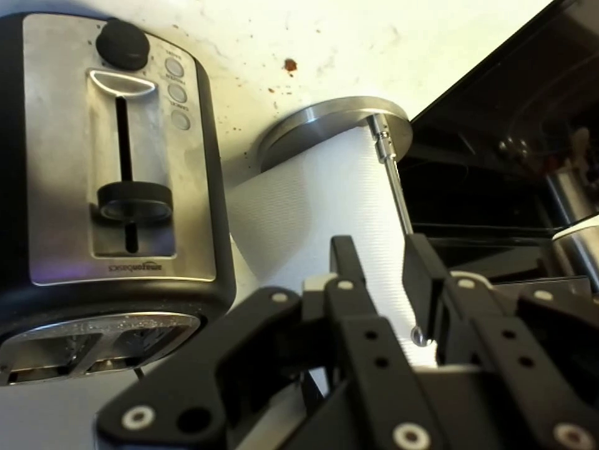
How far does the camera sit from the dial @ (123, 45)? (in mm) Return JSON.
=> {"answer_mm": 261}
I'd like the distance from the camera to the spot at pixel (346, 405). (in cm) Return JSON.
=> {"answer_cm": 8.5}
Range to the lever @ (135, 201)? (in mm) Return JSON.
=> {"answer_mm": 219}
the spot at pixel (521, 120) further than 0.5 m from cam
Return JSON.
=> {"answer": true}
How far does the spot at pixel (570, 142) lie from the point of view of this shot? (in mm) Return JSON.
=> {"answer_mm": 1201}
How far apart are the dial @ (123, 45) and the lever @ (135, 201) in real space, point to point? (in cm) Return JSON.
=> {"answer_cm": 10.2}
